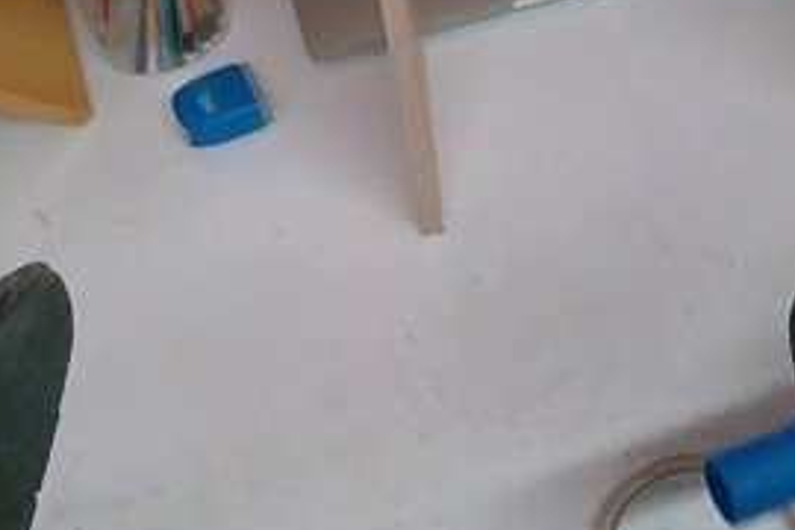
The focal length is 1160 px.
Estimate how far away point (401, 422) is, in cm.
53.2
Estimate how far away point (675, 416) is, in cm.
51.9
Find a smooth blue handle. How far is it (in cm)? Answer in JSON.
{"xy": [772, 472], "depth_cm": 36.8}
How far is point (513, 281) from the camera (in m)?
0.58
